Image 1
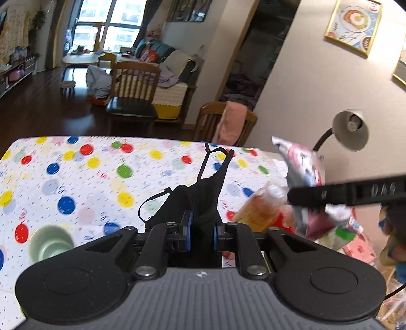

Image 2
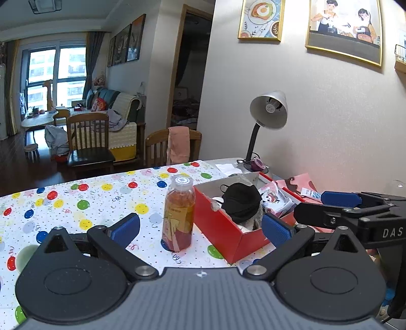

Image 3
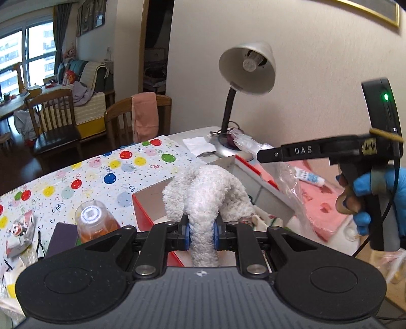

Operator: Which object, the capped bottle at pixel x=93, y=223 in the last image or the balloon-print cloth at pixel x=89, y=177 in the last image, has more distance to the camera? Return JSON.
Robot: {"value": "balloon-print cloth"}
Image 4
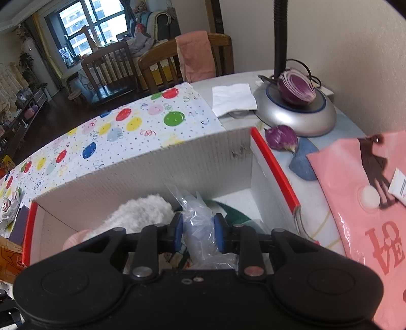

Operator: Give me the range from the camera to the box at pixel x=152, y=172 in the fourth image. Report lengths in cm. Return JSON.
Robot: {"value_cm": 18.2}
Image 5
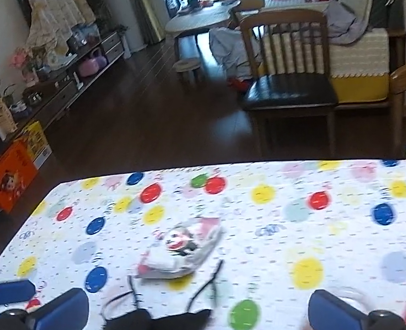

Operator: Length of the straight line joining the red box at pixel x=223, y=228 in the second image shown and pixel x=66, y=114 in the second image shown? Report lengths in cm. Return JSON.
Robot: {"value_cm": 407.1}
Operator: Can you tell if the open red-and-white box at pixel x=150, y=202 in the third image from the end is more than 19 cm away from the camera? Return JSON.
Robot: {"value": true}
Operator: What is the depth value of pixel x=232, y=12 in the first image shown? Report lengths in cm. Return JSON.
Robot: {"value_cm": 145.2}
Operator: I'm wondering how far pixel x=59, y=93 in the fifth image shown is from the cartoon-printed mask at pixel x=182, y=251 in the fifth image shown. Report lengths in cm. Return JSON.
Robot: {"value_cm": 297.8}
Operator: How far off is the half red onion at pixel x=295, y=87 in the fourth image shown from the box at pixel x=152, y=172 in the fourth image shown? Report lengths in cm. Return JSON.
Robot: {"value_cm": 24.6}
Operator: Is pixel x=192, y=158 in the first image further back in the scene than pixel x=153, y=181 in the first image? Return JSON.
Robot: {"value": true}
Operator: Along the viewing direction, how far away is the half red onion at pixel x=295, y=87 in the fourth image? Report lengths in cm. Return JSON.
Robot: {"value_cm": 24.8}
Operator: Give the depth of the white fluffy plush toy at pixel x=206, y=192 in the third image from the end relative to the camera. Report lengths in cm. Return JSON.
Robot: {"value_cm": 12.0}
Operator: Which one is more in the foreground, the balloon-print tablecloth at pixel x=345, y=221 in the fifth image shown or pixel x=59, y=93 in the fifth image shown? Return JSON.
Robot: {"value": "balloon-print tablecloth at pixel x=345, y=221 in the fifth image shown"}
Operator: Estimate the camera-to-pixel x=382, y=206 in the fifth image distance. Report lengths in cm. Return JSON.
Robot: {"value_cm": 46.1}
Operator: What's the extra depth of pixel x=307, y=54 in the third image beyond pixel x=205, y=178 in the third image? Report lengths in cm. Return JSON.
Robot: {"value_cm": 34.8}
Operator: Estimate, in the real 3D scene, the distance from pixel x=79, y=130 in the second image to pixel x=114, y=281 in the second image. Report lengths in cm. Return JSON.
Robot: {"value_cm": 188.8}
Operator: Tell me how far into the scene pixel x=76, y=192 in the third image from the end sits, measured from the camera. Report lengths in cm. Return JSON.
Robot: {"value_cm": 42.6}
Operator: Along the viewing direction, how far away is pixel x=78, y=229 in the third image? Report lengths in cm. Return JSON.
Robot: {"value_cm": 18.8}
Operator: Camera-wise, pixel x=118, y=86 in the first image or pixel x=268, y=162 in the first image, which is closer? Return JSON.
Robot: {"value": "pixel x=268, y=162 in the first image"}
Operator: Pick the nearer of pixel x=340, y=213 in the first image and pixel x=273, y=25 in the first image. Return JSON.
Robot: {"value": "pixel x=340, y=213 in the first image"}
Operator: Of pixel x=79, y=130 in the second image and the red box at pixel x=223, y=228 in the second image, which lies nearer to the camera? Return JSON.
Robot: {"value": "red box at pixel x=223, y=228 in the second image"}
